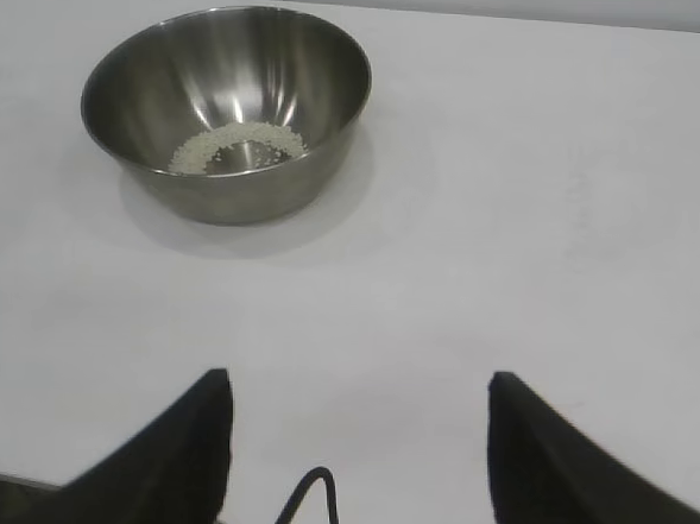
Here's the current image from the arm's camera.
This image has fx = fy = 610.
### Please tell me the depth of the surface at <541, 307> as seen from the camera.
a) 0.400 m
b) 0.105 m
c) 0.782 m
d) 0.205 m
a

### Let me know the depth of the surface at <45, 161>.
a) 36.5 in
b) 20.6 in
b

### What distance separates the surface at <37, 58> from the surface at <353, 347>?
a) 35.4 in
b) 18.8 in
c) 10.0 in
b

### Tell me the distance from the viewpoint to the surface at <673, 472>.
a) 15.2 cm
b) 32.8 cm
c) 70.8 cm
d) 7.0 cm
b

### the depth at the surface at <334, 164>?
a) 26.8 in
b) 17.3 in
b

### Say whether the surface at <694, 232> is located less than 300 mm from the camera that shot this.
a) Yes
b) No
b

